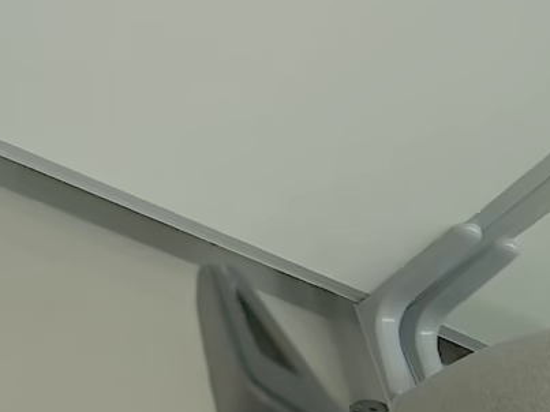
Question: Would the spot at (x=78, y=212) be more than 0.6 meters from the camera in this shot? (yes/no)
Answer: Yes

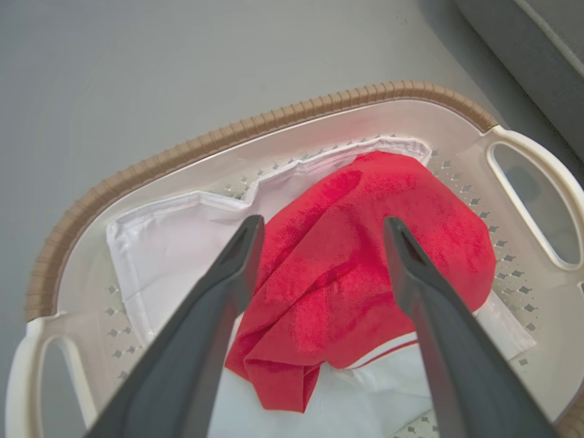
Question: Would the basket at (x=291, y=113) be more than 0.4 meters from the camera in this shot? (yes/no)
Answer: No

